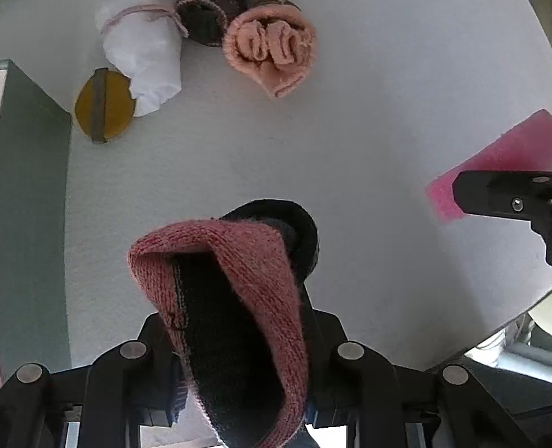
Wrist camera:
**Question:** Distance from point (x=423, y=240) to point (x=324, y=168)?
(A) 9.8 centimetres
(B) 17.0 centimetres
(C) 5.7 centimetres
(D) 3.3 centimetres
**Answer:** (A)

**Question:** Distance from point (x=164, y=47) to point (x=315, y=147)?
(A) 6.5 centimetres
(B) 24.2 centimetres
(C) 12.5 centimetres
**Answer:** (C)

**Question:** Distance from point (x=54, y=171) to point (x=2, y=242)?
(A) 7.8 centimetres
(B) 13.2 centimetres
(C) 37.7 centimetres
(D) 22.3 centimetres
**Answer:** (A)

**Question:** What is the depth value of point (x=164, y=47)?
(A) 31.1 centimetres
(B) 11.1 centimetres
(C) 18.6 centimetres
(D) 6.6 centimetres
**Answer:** (C)

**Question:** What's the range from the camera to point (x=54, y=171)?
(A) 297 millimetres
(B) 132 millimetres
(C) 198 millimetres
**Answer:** (C)

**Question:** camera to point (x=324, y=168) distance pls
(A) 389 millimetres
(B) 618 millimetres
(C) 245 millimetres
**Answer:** (C)

